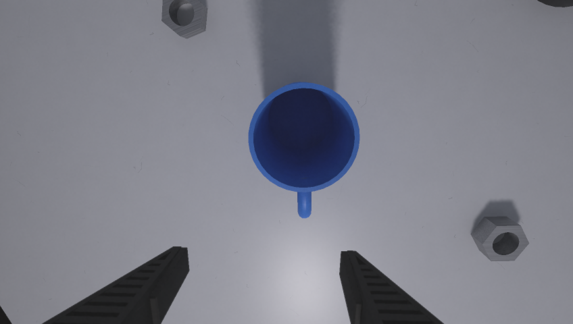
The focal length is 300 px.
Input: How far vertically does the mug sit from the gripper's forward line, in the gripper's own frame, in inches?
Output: Up 0.4in
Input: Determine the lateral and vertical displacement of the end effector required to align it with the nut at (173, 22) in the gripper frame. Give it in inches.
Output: Left 3.5in and up 4.4in
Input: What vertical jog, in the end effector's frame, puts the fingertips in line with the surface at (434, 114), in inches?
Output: Up 1.3in
